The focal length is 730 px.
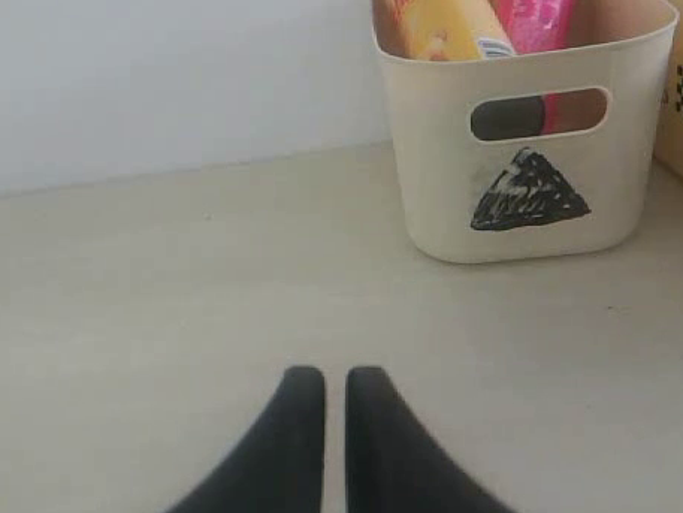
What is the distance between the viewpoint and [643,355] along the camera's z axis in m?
0.397

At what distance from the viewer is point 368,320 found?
1.493 ft

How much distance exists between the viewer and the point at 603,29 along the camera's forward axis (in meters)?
0.529

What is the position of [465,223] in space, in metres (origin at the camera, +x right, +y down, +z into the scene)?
(0.079, -0.021, 0.468)

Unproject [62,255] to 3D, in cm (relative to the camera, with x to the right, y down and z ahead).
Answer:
(-22.1, -0.1, 58.4)

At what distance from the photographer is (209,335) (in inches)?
18.24

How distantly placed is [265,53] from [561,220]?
11.85 inches

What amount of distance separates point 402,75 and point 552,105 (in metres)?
0.089

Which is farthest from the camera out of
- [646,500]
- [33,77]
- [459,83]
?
[33,77]

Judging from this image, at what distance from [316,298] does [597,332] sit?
17.5 cm

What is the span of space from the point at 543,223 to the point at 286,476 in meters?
0.408

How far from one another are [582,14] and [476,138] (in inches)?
7.75

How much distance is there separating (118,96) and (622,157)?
0.421 m

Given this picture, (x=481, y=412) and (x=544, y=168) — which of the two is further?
(x=544, y=168)

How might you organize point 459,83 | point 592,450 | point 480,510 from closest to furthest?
point 480,510 < point 592,450 < point 459,83

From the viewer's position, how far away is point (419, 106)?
429 mm

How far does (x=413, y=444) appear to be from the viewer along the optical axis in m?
0.090

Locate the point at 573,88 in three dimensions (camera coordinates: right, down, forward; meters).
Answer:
(0.128, -0.092, 0.407)

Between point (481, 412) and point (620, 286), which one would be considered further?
point (620, 286)

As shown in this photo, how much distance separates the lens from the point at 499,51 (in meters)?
0.444

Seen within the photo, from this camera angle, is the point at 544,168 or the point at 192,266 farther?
the point at 192,266

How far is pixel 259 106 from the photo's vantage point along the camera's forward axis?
25.75 inches

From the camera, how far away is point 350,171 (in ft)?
2.128
